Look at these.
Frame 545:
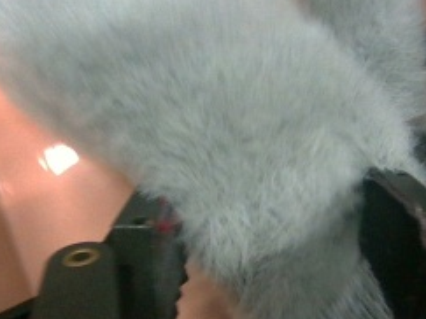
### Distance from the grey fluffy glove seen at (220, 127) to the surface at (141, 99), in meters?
0.02 metres.

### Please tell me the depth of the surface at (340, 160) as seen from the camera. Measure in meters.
0.09 metres.

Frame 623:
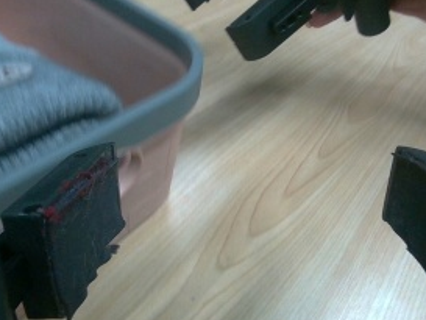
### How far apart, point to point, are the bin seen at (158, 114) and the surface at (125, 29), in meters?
0.08 metres.

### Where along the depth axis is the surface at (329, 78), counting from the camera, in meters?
0.32 metres.

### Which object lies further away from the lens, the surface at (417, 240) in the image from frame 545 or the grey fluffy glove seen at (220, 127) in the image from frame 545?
The grey fluffy glove seen at (220, 127) in the image from frame 545.

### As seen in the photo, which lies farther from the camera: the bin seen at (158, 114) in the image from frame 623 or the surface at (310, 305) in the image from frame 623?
The surface at (310, 305) in the image from frame 623.

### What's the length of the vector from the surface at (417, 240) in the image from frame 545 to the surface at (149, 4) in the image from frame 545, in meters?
0.08 metres.

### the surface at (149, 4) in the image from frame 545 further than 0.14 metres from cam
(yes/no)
No.

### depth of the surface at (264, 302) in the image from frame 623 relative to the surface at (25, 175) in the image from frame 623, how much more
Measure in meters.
0.08 metres.

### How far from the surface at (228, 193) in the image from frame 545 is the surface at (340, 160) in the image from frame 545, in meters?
0.03 metres.

